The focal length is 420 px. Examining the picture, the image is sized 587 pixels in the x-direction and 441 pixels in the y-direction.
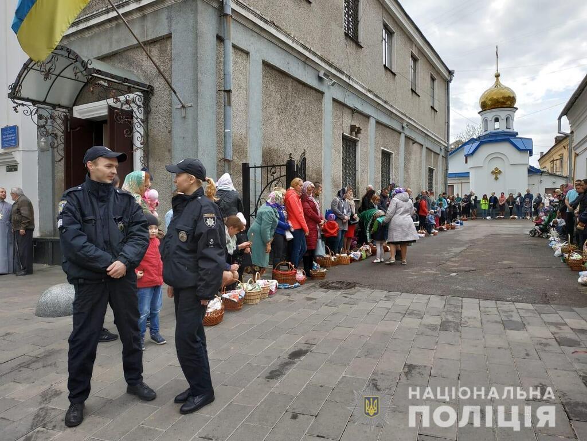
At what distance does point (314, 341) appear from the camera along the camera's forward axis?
4.46m

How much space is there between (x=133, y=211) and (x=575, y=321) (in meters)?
5.16

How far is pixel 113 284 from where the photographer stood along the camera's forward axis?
10.4ft

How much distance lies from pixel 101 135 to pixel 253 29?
13.8ft

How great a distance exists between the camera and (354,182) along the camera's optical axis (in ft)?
46.0

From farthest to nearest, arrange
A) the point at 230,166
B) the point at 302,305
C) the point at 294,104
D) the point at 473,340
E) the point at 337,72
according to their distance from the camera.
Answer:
1. the point at 337,72
2. the point at 294,104
3. the point at 230,166
4. the point at 302,305
5. the point at 473,340

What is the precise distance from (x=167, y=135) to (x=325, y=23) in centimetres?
641

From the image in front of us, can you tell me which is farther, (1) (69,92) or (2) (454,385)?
(1) (69,92)

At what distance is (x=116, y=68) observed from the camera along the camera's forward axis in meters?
7.57

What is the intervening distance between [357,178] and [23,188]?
948 cm

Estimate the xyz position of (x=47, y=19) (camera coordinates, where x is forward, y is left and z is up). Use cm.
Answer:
(566, 329, 268)

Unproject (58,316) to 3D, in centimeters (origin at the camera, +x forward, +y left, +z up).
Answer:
(554, 307, -125)

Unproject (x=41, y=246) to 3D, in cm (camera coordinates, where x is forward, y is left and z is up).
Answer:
(1011, 602, -62)

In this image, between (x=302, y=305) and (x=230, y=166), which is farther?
(x=230, y=166)

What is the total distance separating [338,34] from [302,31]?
2230 mm

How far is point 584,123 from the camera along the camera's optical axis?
17.0 m

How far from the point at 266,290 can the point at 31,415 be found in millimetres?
3720

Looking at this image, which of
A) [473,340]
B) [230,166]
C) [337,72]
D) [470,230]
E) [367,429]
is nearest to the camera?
[367,429]

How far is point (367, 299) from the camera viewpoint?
6332 millimetres

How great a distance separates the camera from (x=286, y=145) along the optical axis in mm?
10172

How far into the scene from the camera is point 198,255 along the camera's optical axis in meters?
3.05

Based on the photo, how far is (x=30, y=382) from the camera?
3.59 m

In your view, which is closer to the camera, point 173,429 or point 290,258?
point 173,429
